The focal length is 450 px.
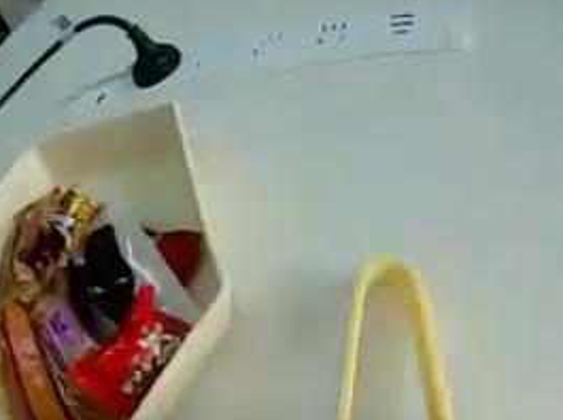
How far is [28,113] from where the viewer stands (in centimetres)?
37.6

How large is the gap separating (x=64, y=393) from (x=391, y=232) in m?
0.137

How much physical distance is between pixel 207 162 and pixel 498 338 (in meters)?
0.158

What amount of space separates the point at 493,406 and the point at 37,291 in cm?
18.4

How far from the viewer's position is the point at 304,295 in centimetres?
15.8

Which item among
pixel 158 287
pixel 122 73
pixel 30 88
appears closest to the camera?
pixel 158 287

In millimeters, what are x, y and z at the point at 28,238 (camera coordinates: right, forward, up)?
(-130, 201, -11)

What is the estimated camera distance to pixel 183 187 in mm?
189

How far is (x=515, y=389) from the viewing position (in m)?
0.112

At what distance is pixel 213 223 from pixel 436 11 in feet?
0.591

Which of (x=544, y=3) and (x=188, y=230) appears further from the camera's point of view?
(x=544, y=3)

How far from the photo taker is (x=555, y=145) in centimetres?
15.7

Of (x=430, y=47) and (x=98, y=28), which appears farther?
(x=98, y=28)

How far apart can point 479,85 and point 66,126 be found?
288 mm

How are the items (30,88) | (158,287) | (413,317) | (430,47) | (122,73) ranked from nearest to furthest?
(413,317) → (158,287) → (430,47) → (122,73) → (30,88)

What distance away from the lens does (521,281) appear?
0.131 meters

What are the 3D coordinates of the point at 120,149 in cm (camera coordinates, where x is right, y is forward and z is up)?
(-8.6, 22.4, 3.2)

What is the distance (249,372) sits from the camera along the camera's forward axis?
0.487 feet

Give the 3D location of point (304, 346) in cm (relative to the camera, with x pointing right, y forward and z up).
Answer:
(0.7, 14.7, -4.6)

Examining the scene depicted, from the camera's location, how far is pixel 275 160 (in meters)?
0.205

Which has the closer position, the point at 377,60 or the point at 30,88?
the point at 377,60

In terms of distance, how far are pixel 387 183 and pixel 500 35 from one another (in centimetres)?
12.0

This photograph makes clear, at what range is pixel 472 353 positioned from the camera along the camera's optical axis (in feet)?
0.407
